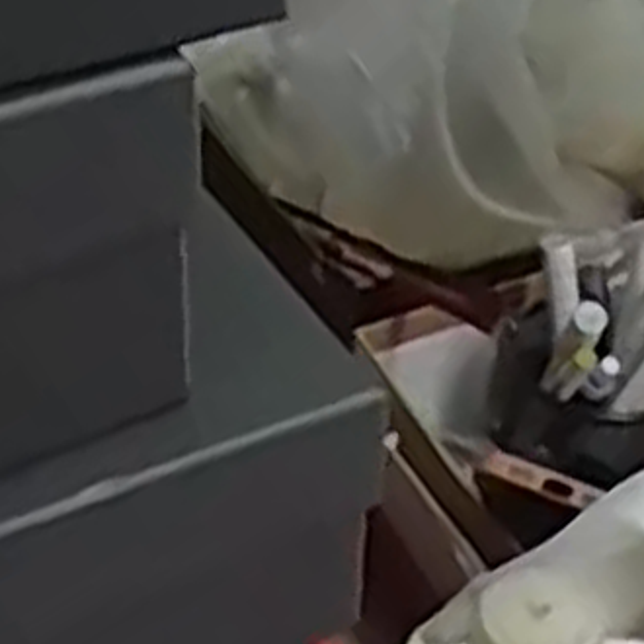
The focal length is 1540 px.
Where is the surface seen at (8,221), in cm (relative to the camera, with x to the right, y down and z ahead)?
(-6.3, -2.0, 31.8)

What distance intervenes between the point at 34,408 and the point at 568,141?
1.475ft

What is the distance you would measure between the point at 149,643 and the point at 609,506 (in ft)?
0.68

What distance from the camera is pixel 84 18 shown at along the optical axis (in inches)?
12.92

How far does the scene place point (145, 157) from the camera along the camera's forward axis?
13.01 inches

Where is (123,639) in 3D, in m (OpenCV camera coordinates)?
(-0.049, 0.079, 0.383)

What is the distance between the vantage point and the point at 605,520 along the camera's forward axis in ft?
1.77

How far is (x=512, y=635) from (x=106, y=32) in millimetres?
228

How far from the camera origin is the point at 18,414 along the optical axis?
35.2 cm

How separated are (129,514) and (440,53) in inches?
16.43

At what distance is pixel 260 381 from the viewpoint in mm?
425

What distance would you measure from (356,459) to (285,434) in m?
0.02

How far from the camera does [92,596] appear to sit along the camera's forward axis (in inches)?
14.40

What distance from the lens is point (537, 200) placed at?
74.6 cm

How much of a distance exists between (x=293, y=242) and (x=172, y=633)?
1.082 ft

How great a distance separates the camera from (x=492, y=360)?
734 mm

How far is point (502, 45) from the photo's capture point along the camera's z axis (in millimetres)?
729

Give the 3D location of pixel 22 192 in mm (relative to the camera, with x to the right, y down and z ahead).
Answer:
(-60, -26, 317)
